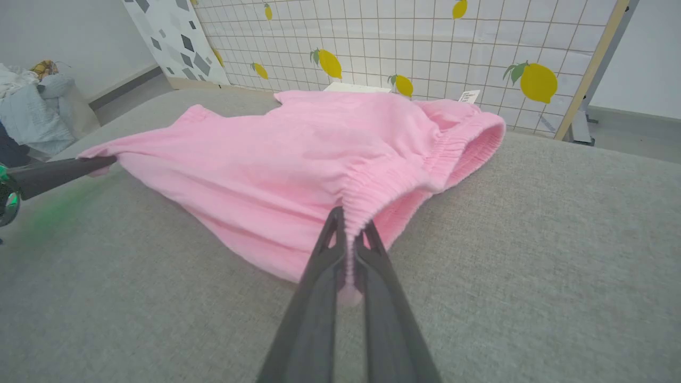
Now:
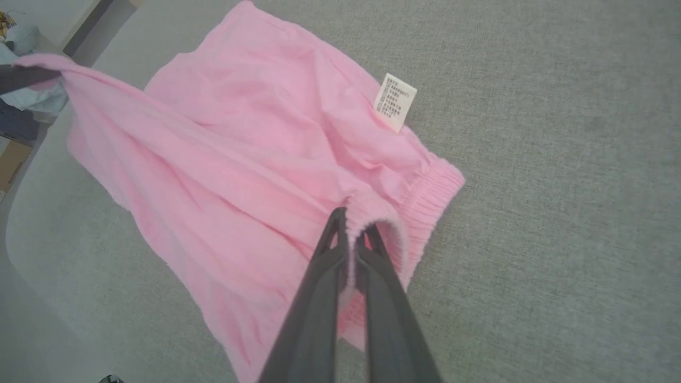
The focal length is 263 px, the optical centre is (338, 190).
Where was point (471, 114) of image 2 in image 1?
[452, 310]
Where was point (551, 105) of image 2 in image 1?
[549, 321]
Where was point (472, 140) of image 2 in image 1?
[451, 349]
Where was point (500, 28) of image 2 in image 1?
[490, 211]
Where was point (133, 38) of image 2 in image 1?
[137, 121]
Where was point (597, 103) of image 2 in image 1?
[602, 331]
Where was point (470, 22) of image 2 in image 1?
[458, 195]
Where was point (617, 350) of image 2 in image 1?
out of view
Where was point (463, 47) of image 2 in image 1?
[449, 221]
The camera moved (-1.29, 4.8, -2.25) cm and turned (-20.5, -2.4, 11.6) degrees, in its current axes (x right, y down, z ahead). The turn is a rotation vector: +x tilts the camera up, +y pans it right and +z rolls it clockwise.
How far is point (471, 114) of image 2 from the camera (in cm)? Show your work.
In image 1: (452, 310)
Lens distortion: small
With the camera's turn undone = (452, 310) rotated by (20.5, 2.4, -11.6) degrees = (468, 186)
Disparity in y = 186 - 114 = 72 px
Pixels from centre = 186 - 190 = -4 px
Depth = (focal length * move down - pixels from centre * move ahead) / disparity = (263 * 4.8 - (-4) * (-2.25)) / 72 = (1262.4 - 9) / 72 = 1253.4 / 72 = 17.4 cm
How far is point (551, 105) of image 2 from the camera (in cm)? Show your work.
In image 1: (549, 321)
Lens distortion: too large to triangulate
Depth ~ 15.6 cm
